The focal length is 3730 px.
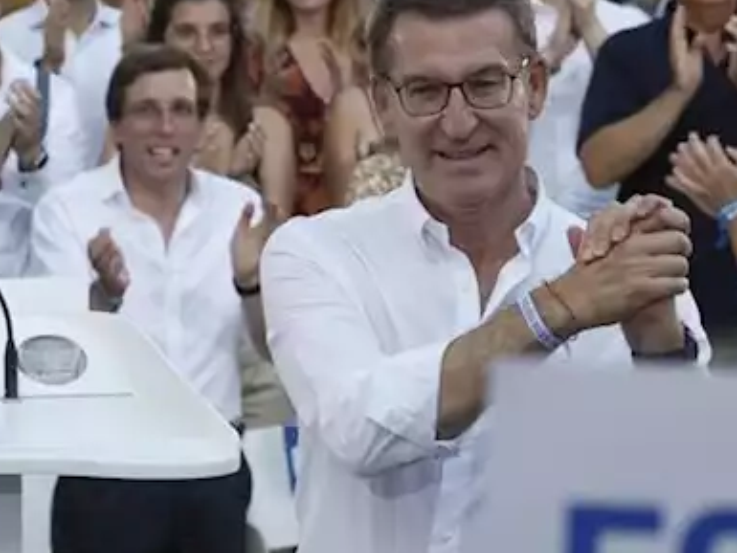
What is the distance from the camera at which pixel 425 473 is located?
171 inches

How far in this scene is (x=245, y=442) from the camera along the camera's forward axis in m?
8.36

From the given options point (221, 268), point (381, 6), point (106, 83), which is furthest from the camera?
point (106, 83)

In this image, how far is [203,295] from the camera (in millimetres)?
8213

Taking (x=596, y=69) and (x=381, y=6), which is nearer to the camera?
(x=381, y=6)

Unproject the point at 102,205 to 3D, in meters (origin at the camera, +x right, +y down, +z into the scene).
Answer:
(-0.58, -0.16, 8.31)

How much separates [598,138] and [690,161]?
2.44 feet

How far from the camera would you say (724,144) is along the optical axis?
865 centimetres

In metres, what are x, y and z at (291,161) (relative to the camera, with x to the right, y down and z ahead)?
(-0.19, -0.29, 9.39)

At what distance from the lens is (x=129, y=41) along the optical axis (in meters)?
10.4

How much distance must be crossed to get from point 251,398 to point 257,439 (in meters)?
0.16

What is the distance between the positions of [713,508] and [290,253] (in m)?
1.72

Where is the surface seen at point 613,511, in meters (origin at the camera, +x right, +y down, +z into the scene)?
(0.18, 0.17, 2.75)

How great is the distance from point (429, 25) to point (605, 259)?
0.42 metres

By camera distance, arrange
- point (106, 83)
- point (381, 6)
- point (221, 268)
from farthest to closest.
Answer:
point (106, 83), point (221, 268), point (381, 6)

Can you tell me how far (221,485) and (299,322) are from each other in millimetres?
3158

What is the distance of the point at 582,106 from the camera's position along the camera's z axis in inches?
359

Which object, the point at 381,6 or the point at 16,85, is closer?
the point at 381,6

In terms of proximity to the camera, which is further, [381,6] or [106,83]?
[106,83]

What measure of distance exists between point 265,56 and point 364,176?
152 centimetres

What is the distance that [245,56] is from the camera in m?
9.57

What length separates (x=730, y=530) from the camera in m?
2.77

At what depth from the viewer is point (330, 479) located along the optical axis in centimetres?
440
